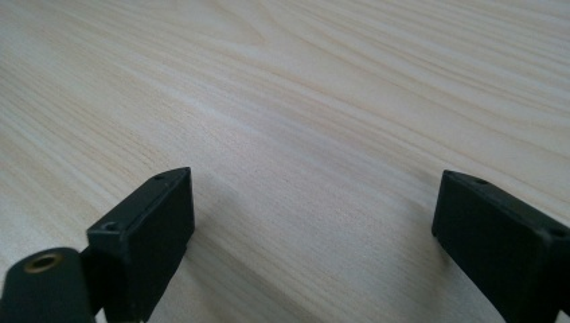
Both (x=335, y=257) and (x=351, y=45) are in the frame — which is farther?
(x=351, y=45)

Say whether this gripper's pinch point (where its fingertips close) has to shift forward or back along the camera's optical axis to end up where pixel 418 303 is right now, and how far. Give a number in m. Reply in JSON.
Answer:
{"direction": "back", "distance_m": 0.019}

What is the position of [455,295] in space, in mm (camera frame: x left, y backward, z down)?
(-56, -95, 44)

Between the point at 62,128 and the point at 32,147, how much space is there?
0.042ft

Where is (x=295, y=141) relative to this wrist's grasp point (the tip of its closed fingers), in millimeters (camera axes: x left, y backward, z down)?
(4, -9, -15)

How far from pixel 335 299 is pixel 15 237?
113 mm

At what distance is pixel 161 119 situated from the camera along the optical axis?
0.127 metres

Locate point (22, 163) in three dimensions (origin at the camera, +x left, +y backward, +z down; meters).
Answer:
(0.105, -0.116, 0.001)

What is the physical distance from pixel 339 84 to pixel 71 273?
0.396 ft

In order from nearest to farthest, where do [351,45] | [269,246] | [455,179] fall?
[455,179] → [269,246] → [351,45]

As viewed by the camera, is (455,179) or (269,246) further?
(269,246)

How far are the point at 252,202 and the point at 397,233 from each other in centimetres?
5.4

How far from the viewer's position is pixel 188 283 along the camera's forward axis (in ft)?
0.317

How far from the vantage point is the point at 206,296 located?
95mm

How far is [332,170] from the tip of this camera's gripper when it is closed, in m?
0.011

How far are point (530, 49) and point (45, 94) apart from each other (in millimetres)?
235

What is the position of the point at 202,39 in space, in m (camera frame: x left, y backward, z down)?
(0.042, -0.149, -0.062)

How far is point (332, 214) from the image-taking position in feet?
0.353

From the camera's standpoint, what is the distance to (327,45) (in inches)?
5.83

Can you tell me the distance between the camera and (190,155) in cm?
11.9

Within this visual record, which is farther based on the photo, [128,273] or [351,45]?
[351,45]

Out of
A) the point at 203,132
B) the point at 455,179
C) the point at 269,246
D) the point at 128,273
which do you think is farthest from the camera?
the point at 203,132

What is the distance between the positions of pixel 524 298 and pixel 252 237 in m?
0.075

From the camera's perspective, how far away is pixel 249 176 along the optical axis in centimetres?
11.4

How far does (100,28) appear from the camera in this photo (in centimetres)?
15.2

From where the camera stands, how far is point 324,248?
102mm

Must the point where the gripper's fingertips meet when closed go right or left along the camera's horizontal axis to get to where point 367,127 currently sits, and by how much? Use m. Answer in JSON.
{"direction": "right", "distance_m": 0.027}
